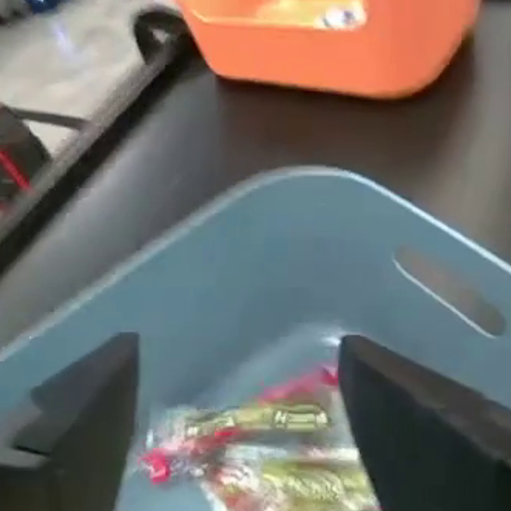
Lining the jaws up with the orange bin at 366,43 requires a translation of 12.4 cm right and 9.2 cm up.
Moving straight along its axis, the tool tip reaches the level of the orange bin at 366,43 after 33.5 cm.
